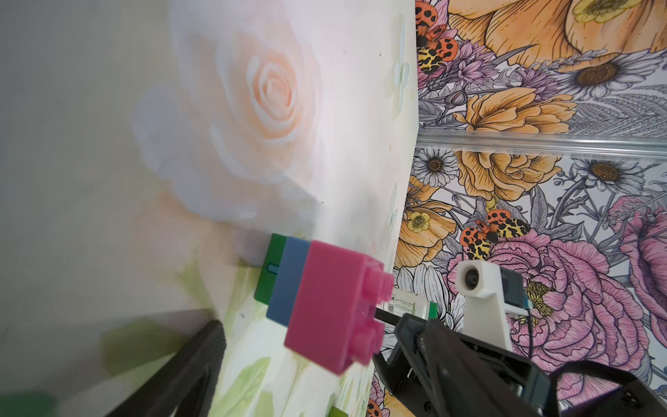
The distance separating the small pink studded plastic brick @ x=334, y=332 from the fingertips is 0.023 m.
